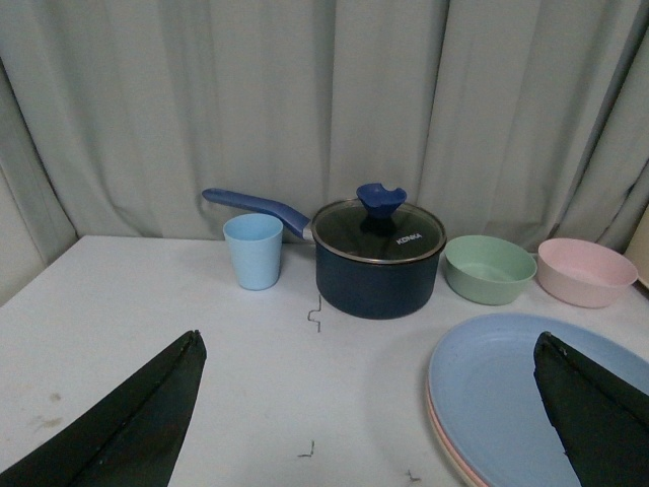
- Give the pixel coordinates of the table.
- (152, 304)
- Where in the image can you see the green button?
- I can't see the green button here.
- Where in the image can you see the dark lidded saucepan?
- (377, 259)
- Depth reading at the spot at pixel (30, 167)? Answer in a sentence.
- Seen from the camera, the spot at pixel (30, 167) lies at a depth of 55.8 centimeters.
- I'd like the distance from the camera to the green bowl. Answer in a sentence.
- Along the camera's viewing axis, the green bowl is 59.8 centimeters out.
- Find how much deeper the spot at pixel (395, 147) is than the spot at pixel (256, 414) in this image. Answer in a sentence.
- The distance from the camera to the spot at pixel (395, 147) exceeds that to the spot at pixel (256, 414) by 15.7 centimeters.
